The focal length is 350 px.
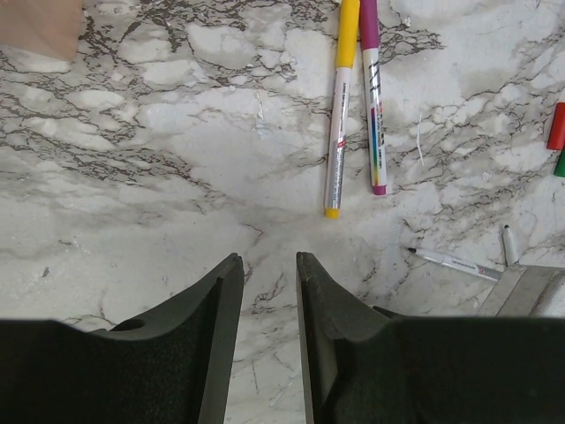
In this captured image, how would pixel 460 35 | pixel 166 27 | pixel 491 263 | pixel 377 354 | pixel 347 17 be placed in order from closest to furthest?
1. pixel 377 354
2. pixel 166 27
3. pixel 347 17
4. pixel 460 35
5. pixel 491 263

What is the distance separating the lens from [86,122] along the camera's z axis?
184mm

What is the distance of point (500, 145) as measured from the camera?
29.7 centimetres

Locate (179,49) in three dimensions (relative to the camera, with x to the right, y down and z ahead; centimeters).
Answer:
(-6.0, -9.4, 19.3)

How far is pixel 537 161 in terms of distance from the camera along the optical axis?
0.318 meters

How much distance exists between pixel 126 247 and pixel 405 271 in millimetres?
213

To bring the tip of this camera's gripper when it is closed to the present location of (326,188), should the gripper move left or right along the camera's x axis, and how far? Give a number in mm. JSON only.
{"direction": "right", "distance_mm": 35}

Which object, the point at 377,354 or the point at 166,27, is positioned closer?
the point at 377,354

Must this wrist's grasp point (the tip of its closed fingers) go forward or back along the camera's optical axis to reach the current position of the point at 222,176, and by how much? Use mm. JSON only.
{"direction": "forward", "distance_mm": 67}

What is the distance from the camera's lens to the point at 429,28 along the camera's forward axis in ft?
0.813

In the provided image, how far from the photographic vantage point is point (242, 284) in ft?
0.506

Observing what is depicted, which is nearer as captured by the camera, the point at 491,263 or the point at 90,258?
the point at 90,258

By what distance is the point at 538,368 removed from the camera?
3.1 cm

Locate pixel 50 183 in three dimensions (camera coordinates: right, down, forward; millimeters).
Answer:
(-126, -18, 184)

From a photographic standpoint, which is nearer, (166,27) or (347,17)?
(166,27)

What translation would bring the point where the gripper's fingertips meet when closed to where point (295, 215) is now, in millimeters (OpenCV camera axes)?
(14, -20, 91)

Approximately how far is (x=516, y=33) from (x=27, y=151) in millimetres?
356

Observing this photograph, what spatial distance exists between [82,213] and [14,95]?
6.6 cm

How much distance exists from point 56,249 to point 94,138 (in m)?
0.066

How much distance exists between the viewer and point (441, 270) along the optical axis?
303 millimetres

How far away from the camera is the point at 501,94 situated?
28.6 cm

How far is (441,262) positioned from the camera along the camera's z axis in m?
0.300

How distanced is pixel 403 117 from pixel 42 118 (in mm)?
228

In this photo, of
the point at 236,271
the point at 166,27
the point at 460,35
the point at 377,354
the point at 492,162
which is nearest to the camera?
the point at 377,354

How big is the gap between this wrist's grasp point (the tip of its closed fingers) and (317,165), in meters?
0.108

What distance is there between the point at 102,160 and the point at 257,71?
0.341 feet

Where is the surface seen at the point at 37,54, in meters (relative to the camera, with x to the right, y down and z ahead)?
(-0.123, -0.080, 0.169)
